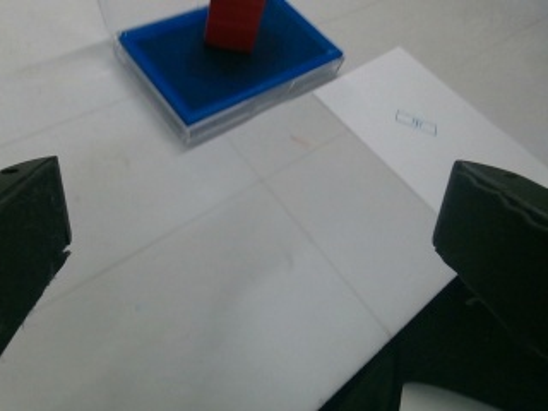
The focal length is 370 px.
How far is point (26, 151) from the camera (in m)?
0.20
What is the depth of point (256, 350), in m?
0.17
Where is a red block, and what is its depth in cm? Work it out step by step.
Position in the image: (240, 26)
Endpoints: (207, 18), (258, 27)
Span in pixels = √((258 - 207)² + (27 - 18)²) = 52 px
Actual span ≈ 3.2 cm
Depth = focal length · actual span / span in pixels = 370 · 3.2 / 52 = 22.8 cm
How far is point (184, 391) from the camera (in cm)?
15.9
